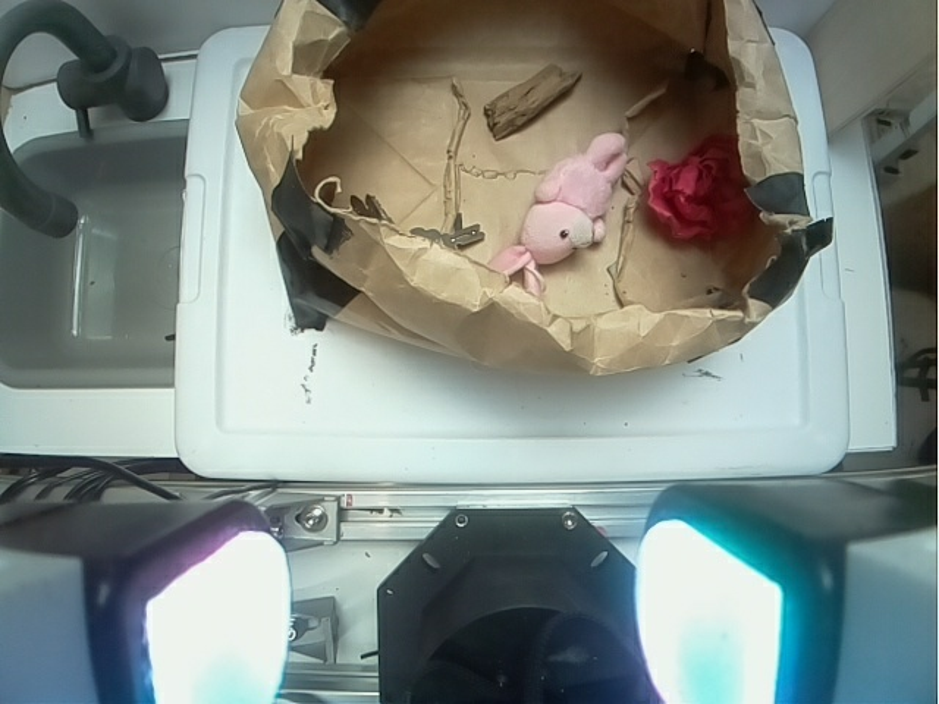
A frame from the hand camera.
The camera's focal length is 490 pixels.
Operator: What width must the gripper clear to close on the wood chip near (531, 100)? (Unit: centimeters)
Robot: 2.3 cm
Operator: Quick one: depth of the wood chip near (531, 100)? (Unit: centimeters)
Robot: 28.8 cm
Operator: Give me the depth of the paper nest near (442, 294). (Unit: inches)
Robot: 7.0 in
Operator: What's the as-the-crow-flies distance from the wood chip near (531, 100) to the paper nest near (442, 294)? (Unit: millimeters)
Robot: 180 mm
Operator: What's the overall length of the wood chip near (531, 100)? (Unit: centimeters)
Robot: 6.5 cm
